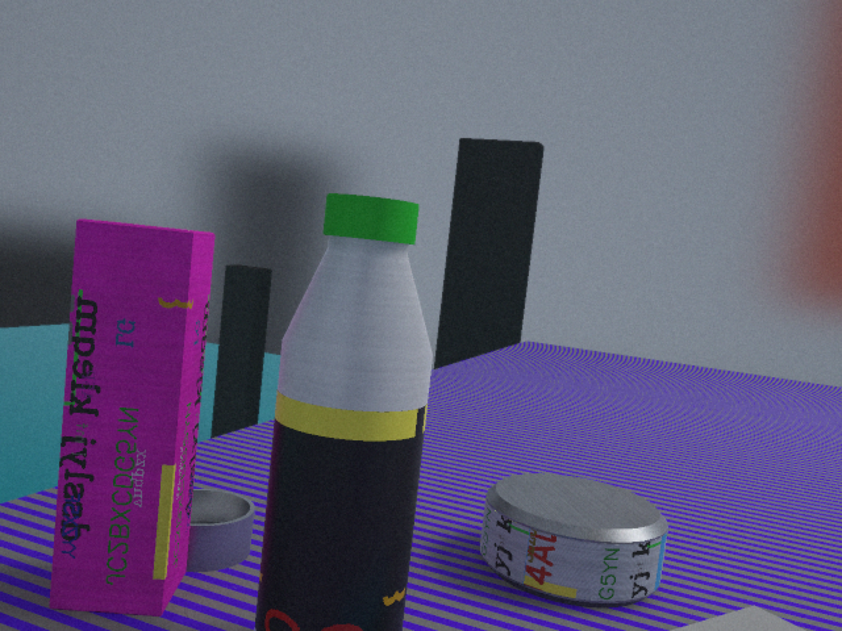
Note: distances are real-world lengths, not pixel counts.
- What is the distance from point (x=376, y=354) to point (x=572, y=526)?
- 147 millimetres
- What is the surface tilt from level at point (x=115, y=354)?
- 90°
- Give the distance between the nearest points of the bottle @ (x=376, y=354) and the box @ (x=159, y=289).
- 41 millimetres
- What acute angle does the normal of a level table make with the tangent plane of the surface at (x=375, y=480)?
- 0°
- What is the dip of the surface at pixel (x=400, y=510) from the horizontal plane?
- 90°
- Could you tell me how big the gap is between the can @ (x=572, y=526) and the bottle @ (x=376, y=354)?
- 80 millimetres
